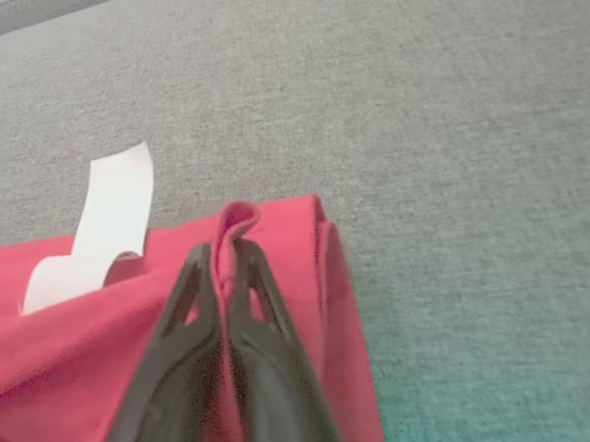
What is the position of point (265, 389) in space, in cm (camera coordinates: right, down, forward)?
(-0.4, 2.3, 7.2)

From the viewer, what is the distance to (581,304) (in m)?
0.13

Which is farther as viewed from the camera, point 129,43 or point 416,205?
point 129,43

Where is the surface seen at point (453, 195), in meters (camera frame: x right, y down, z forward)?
(0.045, -0.008, 0.156)

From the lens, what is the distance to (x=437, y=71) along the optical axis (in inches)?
7.50

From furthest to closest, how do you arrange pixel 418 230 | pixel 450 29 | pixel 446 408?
pixel 450 29 → pixel 418 230 → pixel 446 408

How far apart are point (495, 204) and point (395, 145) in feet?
0.12

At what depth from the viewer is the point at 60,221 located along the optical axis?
7.01 inches

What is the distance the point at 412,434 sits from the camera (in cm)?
12.0

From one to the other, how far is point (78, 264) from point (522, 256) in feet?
0.38

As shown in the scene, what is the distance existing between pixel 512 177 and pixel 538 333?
0.05 m

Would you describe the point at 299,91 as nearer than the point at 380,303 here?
No

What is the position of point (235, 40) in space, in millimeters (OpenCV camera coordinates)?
(-27, -83, 233)

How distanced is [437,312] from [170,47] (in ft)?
0.59

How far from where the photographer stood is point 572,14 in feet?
0.65

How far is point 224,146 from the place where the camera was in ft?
0.61

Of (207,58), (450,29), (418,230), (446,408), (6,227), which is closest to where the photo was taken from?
(446,408)

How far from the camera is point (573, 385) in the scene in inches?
4.78

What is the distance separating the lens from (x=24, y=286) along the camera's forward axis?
0.454 feet

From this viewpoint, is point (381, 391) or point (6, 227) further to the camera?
point (6, 227)

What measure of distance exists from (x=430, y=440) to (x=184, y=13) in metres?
0.24

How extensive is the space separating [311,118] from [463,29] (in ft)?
0.23

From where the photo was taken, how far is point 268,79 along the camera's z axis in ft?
0.68
